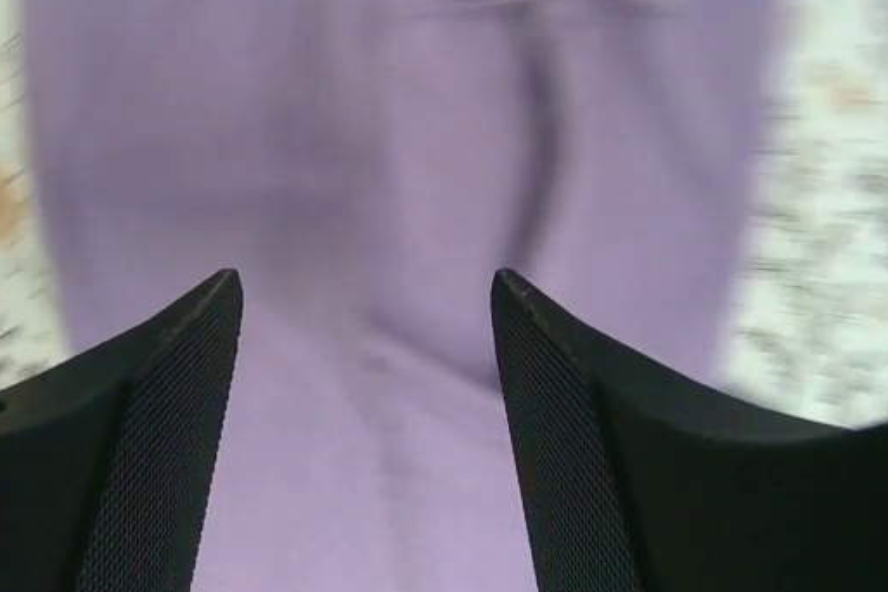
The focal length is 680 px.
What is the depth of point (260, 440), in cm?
25.8
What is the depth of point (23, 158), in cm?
21.5
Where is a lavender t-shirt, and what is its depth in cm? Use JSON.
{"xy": [383, 37], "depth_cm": 21.6}
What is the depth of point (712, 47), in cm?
23.0
